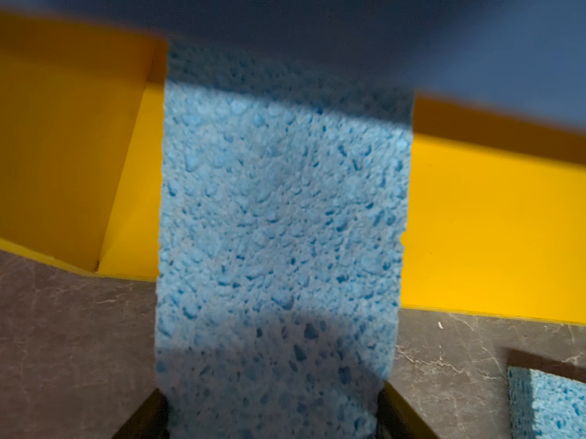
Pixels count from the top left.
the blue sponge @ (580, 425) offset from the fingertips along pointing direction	1.7 centimeters
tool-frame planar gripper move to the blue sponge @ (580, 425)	right by 15.9 centimeters and down by 5.6 centimeters
